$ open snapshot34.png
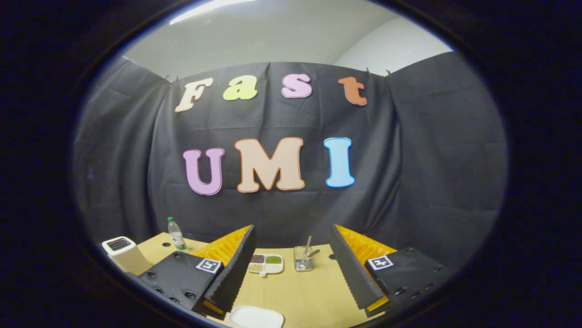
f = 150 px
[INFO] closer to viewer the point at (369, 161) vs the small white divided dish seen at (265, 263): small white divided dish seen at (265, 263)
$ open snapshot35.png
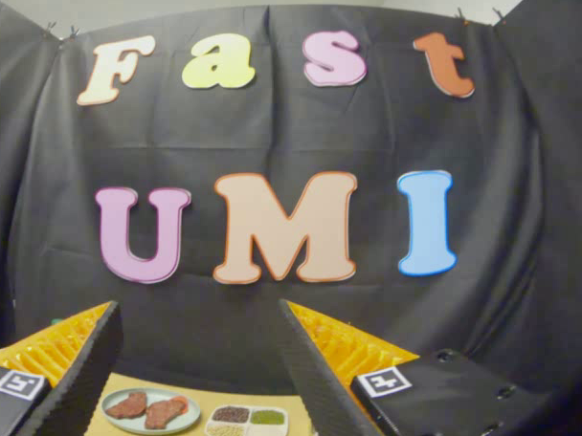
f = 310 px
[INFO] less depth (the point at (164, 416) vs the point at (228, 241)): point at (164, 416)
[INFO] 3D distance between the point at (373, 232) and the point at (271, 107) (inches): 19.6
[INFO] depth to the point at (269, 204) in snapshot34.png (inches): 30.7
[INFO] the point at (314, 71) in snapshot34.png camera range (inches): 34.5
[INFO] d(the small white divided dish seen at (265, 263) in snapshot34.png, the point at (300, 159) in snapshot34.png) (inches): 24.7
